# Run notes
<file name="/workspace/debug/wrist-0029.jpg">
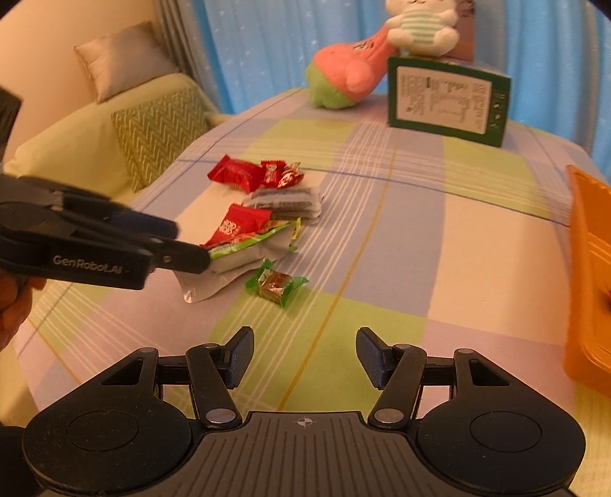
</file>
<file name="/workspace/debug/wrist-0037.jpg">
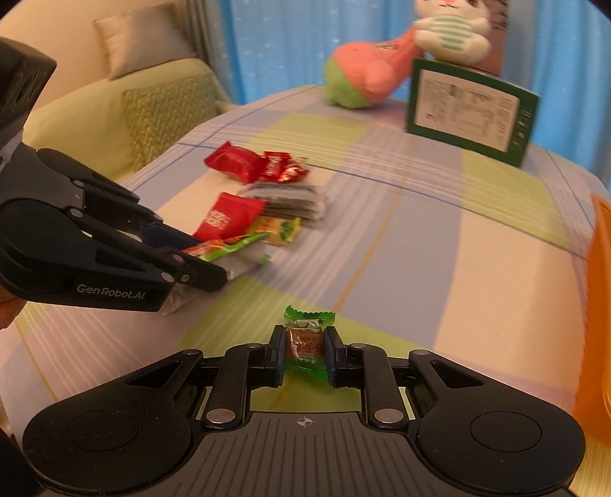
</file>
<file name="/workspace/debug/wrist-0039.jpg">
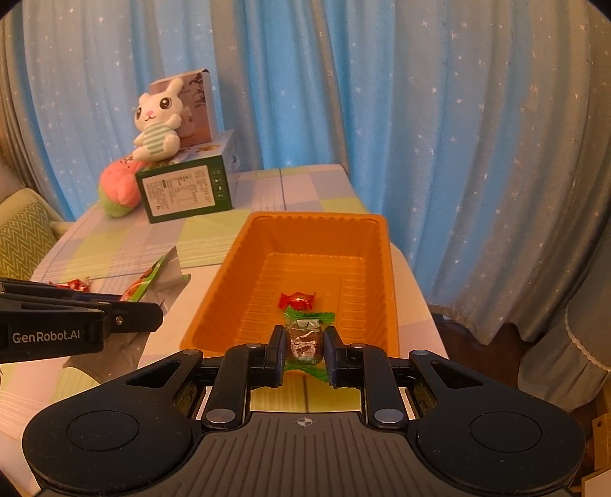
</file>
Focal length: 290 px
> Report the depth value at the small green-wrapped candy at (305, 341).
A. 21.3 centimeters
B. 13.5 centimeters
B.
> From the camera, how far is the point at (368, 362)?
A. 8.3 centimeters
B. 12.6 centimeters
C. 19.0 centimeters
A.
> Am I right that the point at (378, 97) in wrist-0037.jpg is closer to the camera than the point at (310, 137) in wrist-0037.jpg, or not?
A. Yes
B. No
B.
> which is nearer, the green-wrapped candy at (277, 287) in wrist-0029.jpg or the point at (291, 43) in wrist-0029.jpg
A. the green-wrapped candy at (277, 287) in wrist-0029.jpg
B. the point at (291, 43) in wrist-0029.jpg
A.
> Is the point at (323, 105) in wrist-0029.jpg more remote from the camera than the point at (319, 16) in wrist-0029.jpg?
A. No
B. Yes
A.
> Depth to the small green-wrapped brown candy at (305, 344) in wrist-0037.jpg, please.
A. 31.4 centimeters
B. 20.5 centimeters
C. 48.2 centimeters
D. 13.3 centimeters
D.
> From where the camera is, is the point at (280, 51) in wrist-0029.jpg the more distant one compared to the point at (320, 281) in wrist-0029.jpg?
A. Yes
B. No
A.
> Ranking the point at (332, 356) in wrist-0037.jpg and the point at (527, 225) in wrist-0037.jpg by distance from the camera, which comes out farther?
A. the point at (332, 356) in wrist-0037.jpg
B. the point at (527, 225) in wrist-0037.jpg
B.
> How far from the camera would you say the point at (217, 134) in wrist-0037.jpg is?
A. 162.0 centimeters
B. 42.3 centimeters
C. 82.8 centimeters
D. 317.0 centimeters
B.
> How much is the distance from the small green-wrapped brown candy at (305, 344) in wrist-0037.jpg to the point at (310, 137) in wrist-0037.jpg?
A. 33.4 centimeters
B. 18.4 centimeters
A.
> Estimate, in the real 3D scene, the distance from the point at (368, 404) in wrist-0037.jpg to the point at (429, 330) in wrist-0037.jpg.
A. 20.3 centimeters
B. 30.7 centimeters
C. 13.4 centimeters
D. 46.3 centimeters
C.
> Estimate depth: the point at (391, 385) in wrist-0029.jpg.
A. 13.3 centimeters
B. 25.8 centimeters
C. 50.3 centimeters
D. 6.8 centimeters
D.
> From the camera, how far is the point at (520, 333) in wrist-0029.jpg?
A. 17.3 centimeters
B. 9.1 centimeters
A.
